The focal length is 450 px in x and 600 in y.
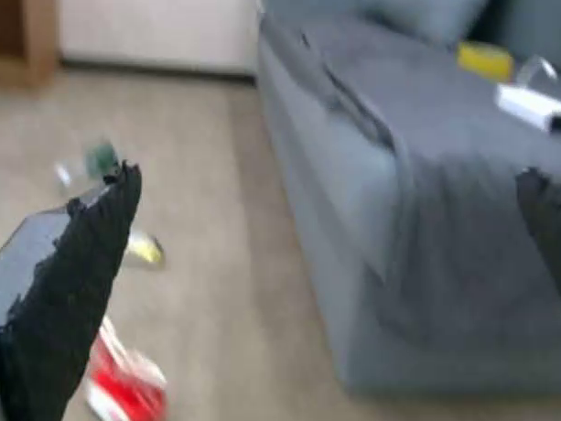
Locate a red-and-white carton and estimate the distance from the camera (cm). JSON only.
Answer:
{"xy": [125, 388], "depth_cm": 62.2}

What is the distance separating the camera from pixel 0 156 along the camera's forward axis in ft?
3.883

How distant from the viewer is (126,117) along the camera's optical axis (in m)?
1.512

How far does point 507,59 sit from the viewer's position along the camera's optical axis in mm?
982

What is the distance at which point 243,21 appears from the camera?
75.76 inches

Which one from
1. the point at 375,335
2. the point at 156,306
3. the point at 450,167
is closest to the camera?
the point at 450,167

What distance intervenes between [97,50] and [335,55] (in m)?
1.328

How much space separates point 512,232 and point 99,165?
941 millimetres

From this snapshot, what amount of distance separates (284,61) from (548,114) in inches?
24.14

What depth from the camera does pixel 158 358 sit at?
0.711m

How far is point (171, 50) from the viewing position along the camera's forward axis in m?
1.914

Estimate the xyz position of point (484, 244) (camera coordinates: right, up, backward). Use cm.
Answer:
(25.2, -3.1, -54.8)

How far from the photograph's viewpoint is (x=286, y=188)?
3.448 ft

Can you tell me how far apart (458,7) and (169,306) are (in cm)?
96.3

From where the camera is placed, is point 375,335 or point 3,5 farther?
point 3,5

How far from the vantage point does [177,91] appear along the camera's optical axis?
1825 mm

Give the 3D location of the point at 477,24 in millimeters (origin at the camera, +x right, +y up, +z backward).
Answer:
(613, 436, -1356)

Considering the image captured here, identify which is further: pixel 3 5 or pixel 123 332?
pixel 3 5
